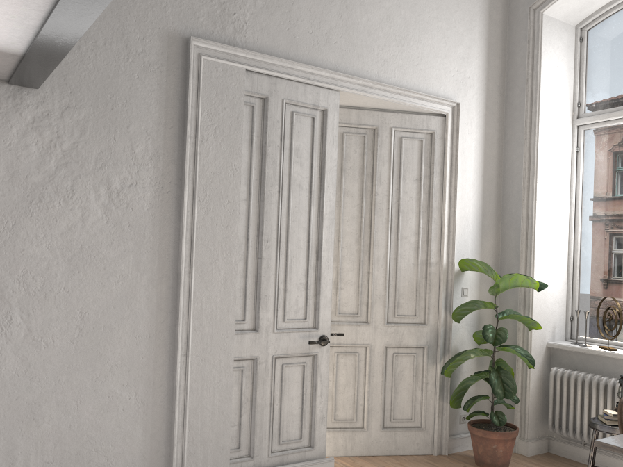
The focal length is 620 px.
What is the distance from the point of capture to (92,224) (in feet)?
11.7

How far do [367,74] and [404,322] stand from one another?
1.99 metres

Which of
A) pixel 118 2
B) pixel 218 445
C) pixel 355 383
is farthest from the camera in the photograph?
pixel 355 383

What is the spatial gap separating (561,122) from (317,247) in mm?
2564

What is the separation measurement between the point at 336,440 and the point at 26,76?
11.2 ft

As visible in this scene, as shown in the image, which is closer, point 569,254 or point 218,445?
point 218,445

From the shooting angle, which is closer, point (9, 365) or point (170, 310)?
point (9, 365)

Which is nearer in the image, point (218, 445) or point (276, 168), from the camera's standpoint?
point (218, 445)

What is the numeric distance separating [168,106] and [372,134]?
1.85 m

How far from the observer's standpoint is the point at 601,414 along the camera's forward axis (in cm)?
468

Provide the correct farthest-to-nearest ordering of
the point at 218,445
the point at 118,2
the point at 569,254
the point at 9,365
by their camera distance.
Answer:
the point at 569,254 → the point at 218,445 → the point at 118,2 → the point at 9,365

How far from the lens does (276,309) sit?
4238 millimetres

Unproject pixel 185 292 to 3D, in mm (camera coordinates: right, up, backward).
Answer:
(-789, -373, -3862)

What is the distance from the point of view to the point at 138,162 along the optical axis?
372cm

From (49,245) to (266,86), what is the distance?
1758 millimetres

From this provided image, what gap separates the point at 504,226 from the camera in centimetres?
545

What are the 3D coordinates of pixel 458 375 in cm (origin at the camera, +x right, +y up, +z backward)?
(125, -120, -518)

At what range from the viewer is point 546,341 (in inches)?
207

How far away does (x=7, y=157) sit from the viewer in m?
3.33

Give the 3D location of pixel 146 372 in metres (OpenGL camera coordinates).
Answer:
(-1.00, -0.85, -3.72)

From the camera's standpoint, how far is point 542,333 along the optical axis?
522 centimetres

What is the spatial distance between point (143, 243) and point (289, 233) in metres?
1.05

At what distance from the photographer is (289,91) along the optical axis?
433cm
